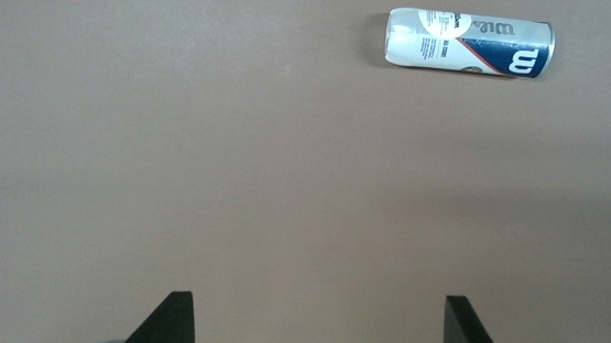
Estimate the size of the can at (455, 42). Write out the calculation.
Actual size ≈ 21.6 cm
Edge pixels: (386, 35), (552, 52)
Apparent size = √((552 - 386)² + (52 - 35)²) = 167 px
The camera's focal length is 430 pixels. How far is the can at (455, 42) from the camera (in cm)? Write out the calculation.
Distance from the camera = focal length · actual size / apparent size = 430 · 21.6 / 167 = 55.6 cm
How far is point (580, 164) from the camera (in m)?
0.648
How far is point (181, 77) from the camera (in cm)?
62.6
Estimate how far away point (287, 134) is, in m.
0.643
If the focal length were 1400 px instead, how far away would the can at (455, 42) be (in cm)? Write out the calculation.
Distance from the camera = focal length · actual size / apparent size = 1400 · 21.6 / 167 = 181.1 cm
